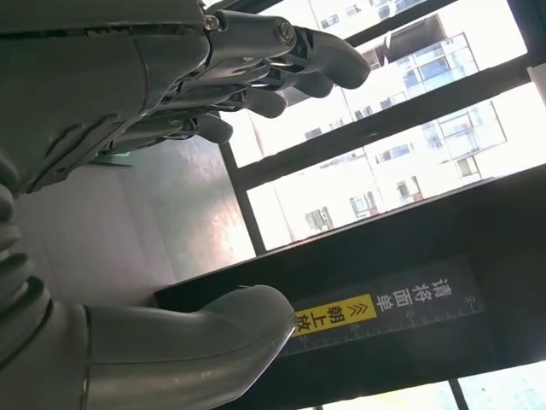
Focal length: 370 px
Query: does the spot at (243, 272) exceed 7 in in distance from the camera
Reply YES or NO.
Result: YES
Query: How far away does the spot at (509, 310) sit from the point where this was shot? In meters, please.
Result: roughly 0.271 m
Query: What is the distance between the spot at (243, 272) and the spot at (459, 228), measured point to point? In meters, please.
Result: roughly 0.181 m
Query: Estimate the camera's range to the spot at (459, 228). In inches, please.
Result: roughly 11.0 in
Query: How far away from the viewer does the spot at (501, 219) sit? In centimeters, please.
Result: roughly 27.3 cm
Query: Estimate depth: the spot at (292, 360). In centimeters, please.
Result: roughly 31.7 cm
